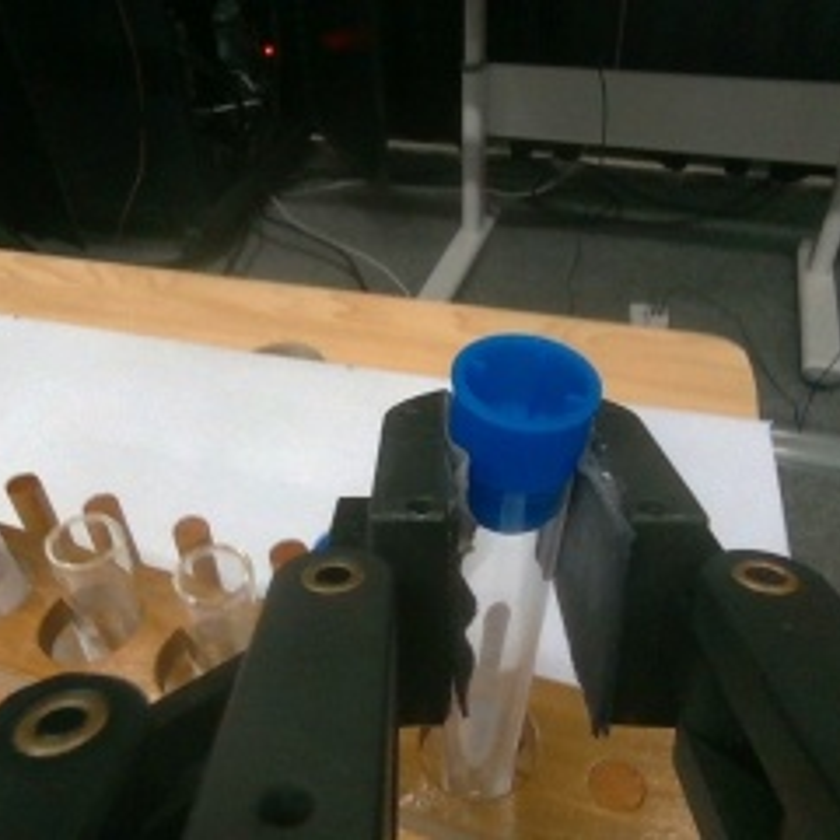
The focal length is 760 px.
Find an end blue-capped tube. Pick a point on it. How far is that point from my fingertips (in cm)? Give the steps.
Where the fingertips would meet: at (489, 463), depth ≈ 11.2 cm
End blue-capped tube: at (526, 383), depth ≈ 8.9 cm
Forward = object depth − fingertip depth = 8.9 − 11.2 = -2.3 cm
Right of the fingertips ≈ 0.3 cm
Down from the fingertips ≈ -1.1 cm
Total distance = √(forward² + right² + down²) = √((-2.3)² + 0.3² + (-1.1)²) = 2.6 cm
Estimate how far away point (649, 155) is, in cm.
201.6
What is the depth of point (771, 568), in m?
0.070
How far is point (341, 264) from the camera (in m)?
1.729
